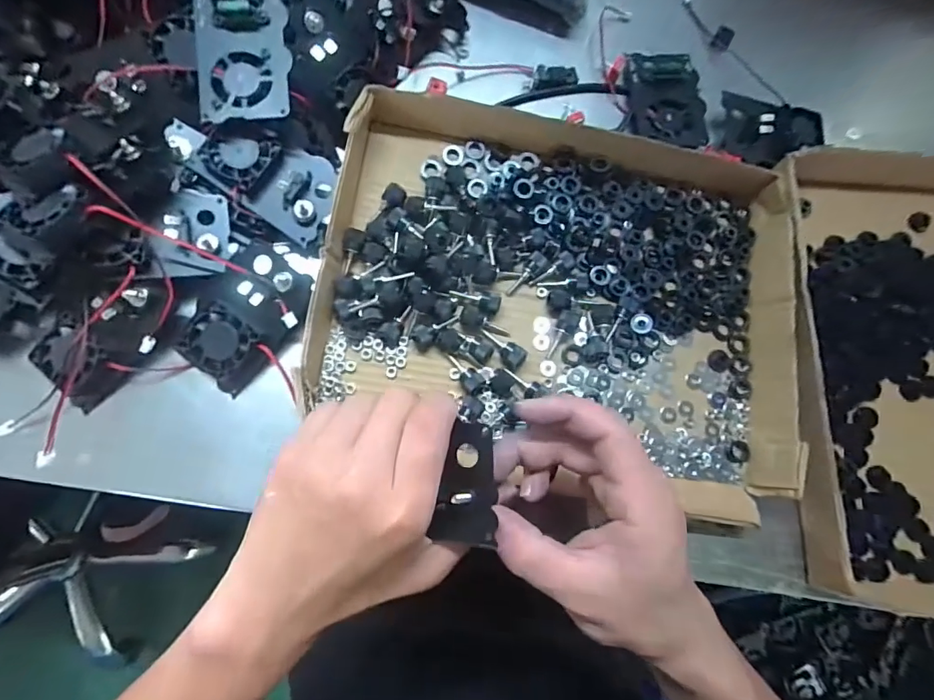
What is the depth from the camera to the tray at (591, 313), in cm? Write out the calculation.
Opposite edges: (320, 258), (796, 364)
Real span across the line of sight ≈ 33.8 cm
Span in pixels = √((796 − 320)² + (364 − 258)²) = 488 px
Focal length ≈ 470 px
Depth = focal length × real span ÷ span in pixels = 470 × 33.8 ÷ 488 = 32.6 cm
